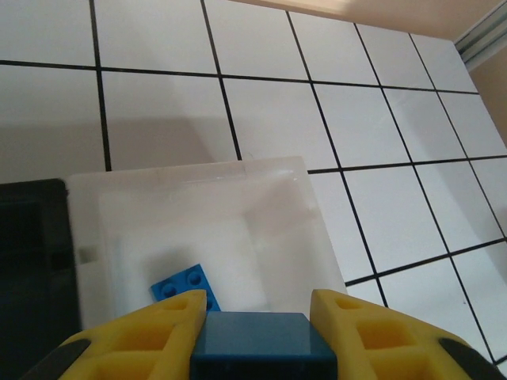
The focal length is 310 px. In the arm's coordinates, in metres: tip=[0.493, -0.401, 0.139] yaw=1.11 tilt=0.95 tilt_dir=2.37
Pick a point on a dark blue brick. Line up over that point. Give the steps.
Dark blue brick: at (261, 348)
Going straight down, the gripper lands at: (256, 305)
Offset right in the picture ≈ -0.007 m
Offset up in the picture ≈ -0.010 m
Picture right, in the arm's axes = (cos(yaw), sin(yaw)) = (cos(1.11), sin(1.11)) = (0.445, 0.896)
Picture up, in the arm's axes = (-sin(yaw), cos(yaw)) = (-0.896, 0.445)
Move = offset right × picture right + offset up × picture up = -0.007 × (0.445, 0.896) + (-0.010) × (-0.896, 0.445) = (0.006, -0.011) m
Target = tip + move = (0.493, -0.401) + (0.006, -0.011) = (0.499, -0.412) m
Length of the move = √(0.006² + (-0.011)²) = 0.013 m
Already lined up (within 0.02 m)? 0.013 < 0.02, so yes
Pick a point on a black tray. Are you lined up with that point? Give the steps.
Black tray: at (32, 261)
Going straight down, the gripper lands at: (256, 305)
Offset right in the picture ≈ -0.082 m
Offset up in the picture ≈ 0.025 m
Picture right, in the arm's axes = (cos(yaw), sin(yaw)) = (cos(1.11), sin(1.11)) = (0.445, 0.896)
Picture up, in the arm's axes = (-sin(yaw), cos(yaw)) = (-0.896, 0.445)
Move = offset right × picture right + offset up × picture up = -0.082 × (0.445, 0.896) + 0.025 × (-0.896, 0.445) = (-0.059, -0.062) m
Target = tip + move = (0.493, -0.401) + (-0.059, -0.062) = (0.434, -0.463) m
Length of the move = √((-0.059)² + (-0.062)²) = 0.086 m
Lined up (within 0.02 m)? 0.086 ≥ 0.02, so no
